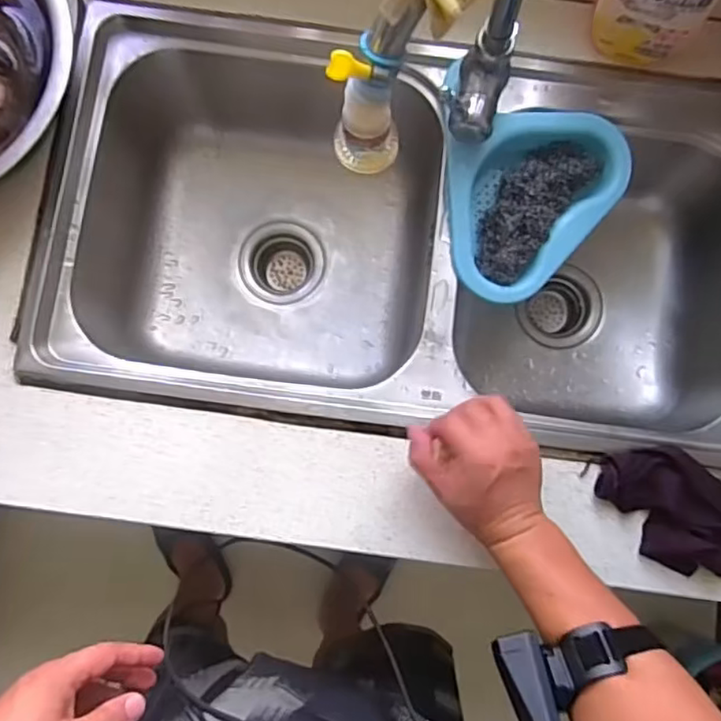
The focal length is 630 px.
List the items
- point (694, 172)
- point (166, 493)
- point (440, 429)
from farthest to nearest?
point (694, 172), point (166, 493), point (440, 429)

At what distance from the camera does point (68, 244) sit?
0.64 metres

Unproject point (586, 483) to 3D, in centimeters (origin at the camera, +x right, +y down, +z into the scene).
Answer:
(22.0, 11.9, 60.4)

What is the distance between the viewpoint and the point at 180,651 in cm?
87.7

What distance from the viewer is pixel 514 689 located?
44.7 centimetres

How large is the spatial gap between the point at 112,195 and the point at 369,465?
1.290 ft

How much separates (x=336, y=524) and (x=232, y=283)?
37.1 cm

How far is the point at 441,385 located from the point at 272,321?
289mm

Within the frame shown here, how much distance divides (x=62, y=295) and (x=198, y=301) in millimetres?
206

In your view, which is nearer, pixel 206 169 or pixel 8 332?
pixel 8 332

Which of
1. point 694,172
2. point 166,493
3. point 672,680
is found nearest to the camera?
point 672,680

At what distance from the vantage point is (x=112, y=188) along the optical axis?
667 mm

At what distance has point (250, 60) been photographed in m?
0.77

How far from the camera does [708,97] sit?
69.3cm

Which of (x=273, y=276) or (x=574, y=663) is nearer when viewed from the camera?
(x=574, y=663)

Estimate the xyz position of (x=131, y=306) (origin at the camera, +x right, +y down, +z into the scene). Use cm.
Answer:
(-26.1, -6.2, 72.1)

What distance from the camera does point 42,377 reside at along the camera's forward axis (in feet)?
2.01

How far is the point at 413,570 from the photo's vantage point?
4.349 ft

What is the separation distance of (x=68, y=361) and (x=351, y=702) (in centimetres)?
42.2

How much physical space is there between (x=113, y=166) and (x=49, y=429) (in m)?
0.28

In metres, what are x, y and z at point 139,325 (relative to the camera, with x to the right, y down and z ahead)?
(-0.262, -0.042, 0.750)

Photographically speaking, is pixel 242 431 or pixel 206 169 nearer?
pixel 242 431

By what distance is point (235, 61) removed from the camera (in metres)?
0.77
